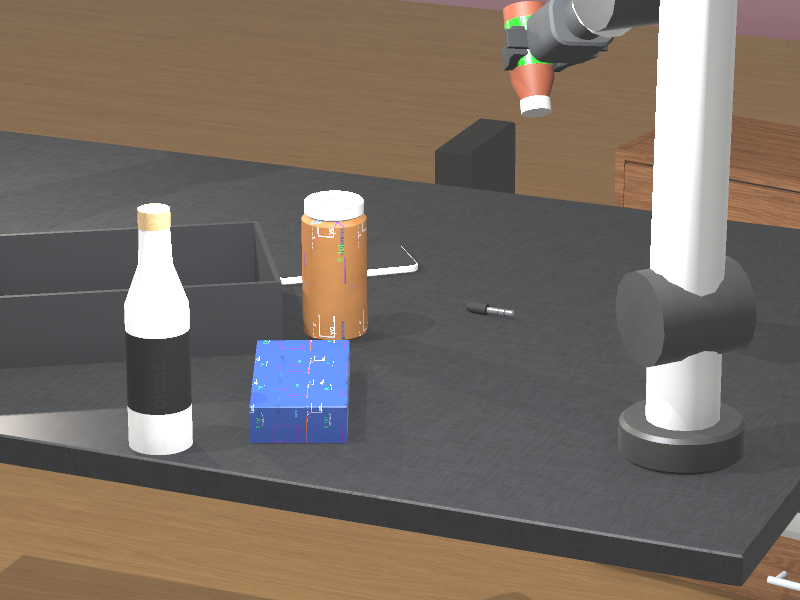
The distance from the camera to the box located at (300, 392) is 3.00m.
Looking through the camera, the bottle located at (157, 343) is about 2.91m away.
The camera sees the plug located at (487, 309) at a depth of 3.30m.
